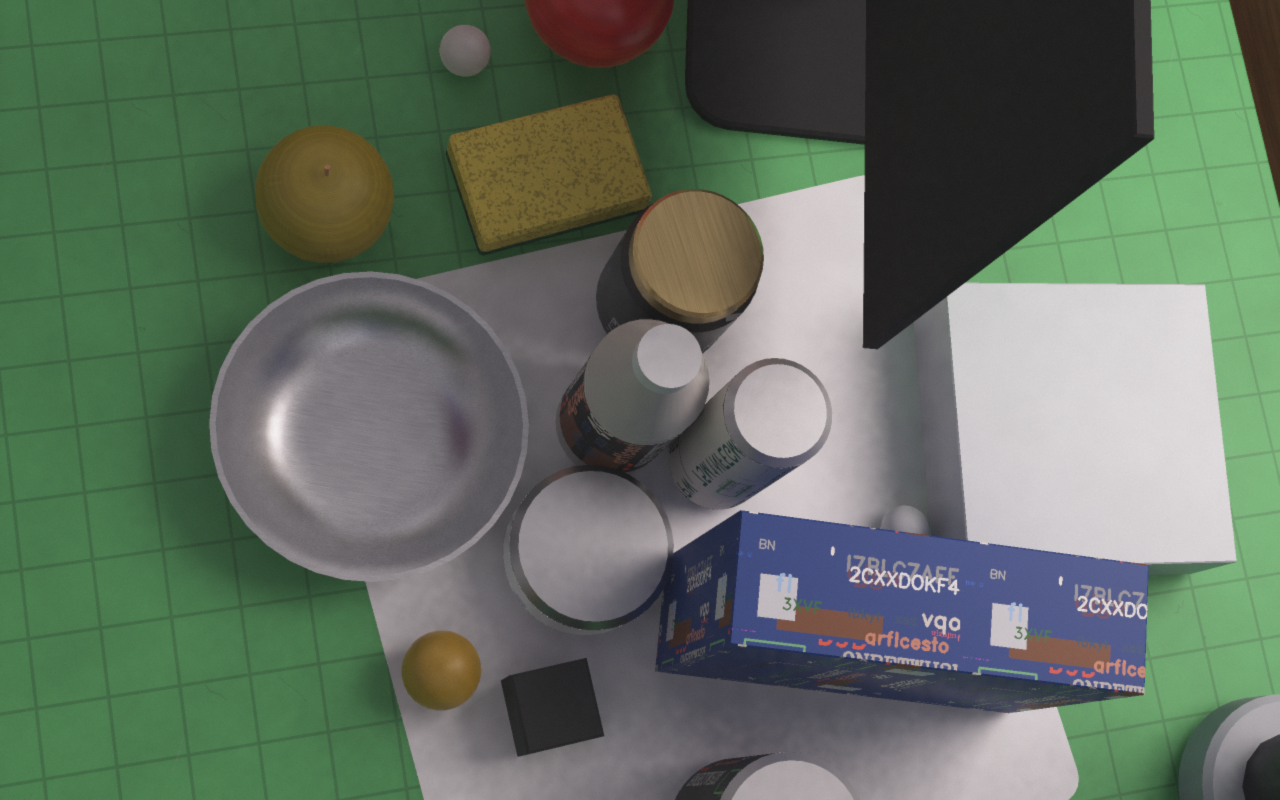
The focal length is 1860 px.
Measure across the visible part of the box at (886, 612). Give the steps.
Real size ≈ 24.3 cm
Opposite edges: (664, 587), (1145, 643)
Apparent size = √((1145 - 664)² + (643 - 587)²) = 484 px
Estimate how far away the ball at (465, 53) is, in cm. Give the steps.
Real size ≈ 2.7 cm
Opposite edges: (465, 25), (465, 76)
Apparent size = 76 - 25 = 51 px
Depth = focal length · real size / apparent size = 1860 · 2.7 / 51 = 98.5 cm
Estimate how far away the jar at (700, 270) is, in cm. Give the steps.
Real size ≈ 7.5 cm
Opposite edges: (613, 252), (758, 283)
Apparent size = √((758 - 613)² + (283 - 252)²) = 148 px
Depth = focal length · real size / apparent size = 1860 · 7.5 / 148 = 94.3 cm
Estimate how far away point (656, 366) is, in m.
0.85
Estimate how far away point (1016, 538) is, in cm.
97.0
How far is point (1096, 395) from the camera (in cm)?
99.6
